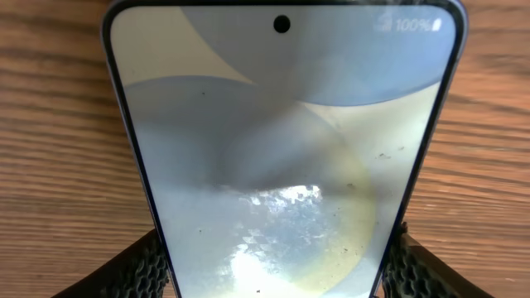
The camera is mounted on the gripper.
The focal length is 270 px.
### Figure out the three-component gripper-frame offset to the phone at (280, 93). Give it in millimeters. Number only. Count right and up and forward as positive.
+4, +56, -8

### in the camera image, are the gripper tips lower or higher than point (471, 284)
higher

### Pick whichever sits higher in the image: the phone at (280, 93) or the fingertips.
the phone at (280, 93)

